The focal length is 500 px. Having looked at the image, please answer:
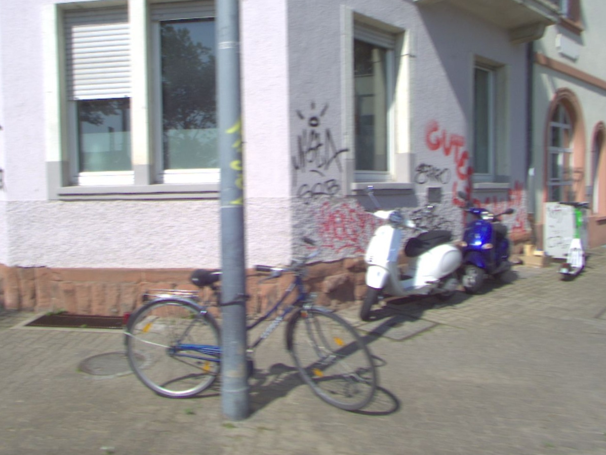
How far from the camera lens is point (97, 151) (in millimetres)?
5738

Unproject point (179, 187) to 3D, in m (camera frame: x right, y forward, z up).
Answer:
(-1.36, 5.35, 0.43)

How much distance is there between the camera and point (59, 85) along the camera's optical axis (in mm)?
5451

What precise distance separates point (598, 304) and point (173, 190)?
5.43 m

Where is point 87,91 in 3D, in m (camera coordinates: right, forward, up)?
(-2.56, 5.60, 1.55)

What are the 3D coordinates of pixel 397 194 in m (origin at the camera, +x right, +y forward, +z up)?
(1.22, 6.75, 0.42)

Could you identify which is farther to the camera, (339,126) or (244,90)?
(339,126)

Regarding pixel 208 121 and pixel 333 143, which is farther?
pixel 208 121

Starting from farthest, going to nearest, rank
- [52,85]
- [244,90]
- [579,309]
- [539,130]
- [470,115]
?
[539,130]
[470,115]
[579,309]
[52,85]
[244,90]

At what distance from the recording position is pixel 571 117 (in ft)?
39.4

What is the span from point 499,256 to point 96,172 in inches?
225

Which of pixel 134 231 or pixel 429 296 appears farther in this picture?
pixel 429 296

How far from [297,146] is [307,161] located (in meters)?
0.19

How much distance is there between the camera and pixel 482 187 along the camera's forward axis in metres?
8.44

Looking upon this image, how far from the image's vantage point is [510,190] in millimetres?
9239

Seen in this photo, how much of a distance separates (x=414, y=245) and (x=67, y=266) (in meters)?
4.05

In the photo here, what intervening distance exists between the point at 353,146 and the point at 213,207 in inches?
73.3

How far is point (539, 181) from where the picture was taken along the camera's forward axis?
10325mm

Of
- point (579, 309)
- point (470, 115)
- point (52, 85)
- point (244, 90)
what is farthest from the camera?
point (470, 115)

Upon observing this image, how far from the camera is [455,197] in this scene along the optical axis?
26.0 feet

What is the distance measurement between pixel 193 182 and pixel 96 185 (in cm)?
118

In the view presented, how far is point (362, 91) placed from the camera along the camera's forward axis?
7.26 metres

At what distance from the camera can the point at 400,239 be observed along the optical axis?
5593mm
